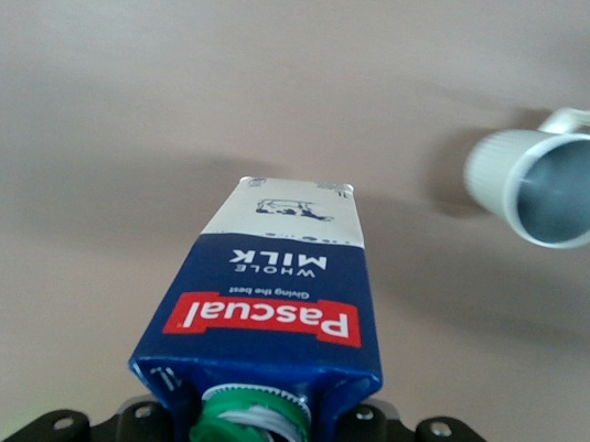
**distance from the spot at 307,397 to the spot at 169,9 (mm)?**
Around 361 millimeters

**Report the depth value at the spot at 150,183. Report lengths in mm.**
Around 412 millimeters

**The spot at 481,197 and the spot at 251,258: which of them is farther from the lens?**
The spot at 481,197

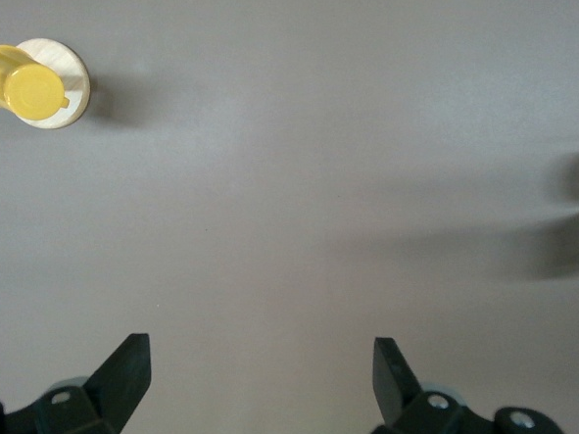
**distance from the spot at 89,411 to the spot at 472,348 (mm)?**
Around 669 millimeters

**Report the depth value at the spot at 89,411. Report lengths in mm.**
Around 99 millimeters

